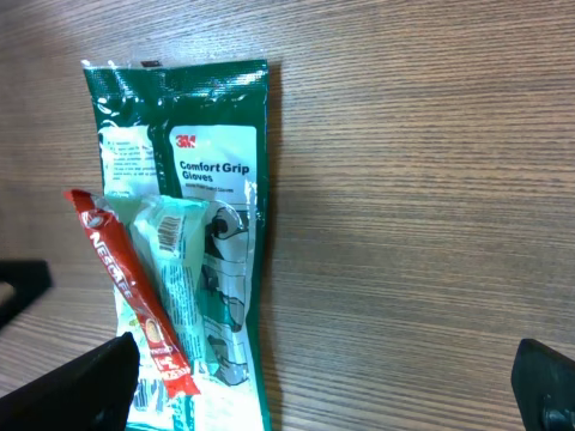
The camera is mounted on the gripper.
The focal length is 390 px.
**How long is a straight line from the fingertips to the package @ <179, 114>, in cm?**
20.7

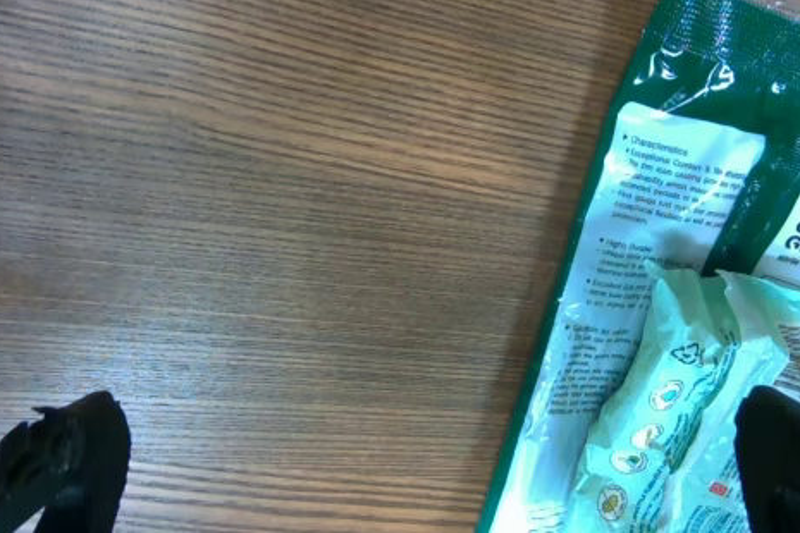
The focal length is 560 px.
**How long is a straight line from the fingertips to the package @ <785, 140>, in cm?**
15.7

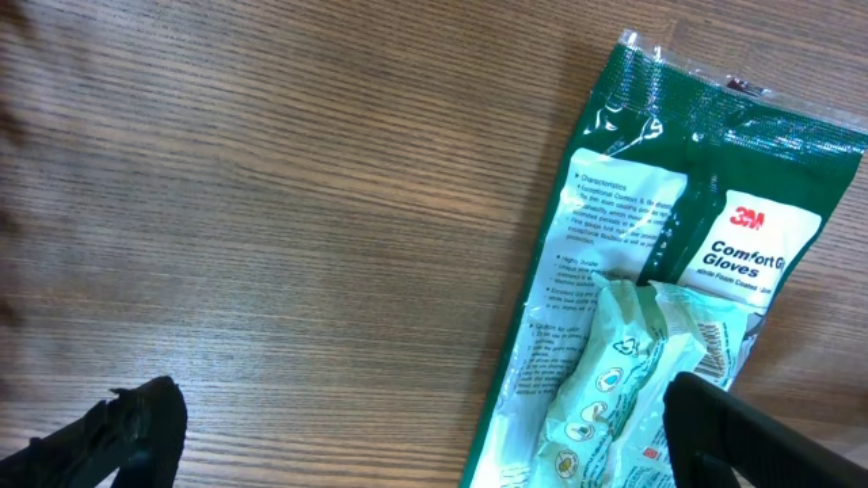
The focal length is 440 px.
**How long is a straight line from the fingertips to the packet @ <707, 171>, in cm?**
16.1

